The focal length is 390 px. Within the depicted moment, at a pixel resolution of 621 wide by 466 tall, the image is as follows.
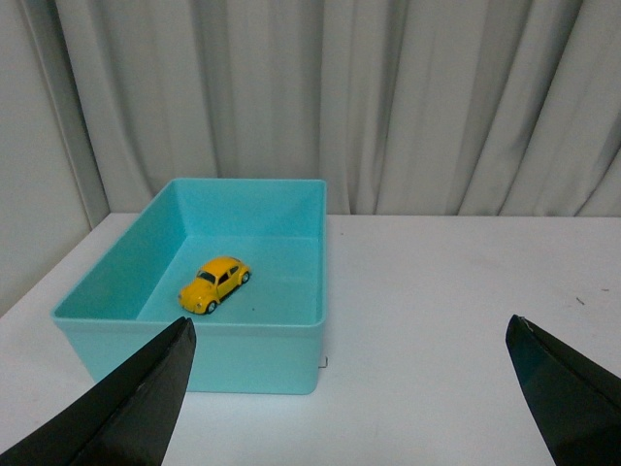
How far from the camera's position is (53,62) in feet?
1.79

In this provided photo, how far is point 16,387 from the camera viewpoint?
38.1 centimetres

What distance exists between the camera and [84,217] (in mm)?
627

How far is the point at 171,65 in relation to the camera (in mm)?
547

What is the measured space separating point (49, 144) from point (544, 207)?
77.5 cm

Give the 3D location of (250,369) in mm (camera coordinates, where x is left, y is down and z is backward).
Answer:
(54, 119, -351)

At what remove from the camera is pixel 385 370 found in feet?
1.33

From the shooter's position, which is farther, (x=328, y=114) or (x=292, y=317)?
(x=328, y=114)

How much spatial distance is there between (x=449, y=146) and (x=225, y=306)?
0.41 metres

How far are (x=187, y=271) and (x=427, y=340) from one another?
0.33 m

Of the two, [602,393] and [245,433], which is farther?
[245,433]

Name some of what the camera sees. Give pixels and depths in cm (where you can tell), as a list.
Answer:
- teal bin [200,354]
- white table [456,321]: 47.1 cm

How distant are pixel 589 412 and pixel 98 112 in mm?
663

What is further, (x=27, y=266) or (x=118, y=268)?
(x=27, y=266)

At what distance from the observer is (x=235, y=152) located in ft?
2.02

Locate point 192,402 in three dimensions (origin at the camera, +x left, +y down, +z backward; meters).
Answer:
(0.112, 0.156, -0.367)

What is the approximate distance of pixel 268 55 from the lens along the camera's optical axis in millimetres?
543

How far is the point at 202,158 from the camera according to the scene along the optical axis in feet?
2.02
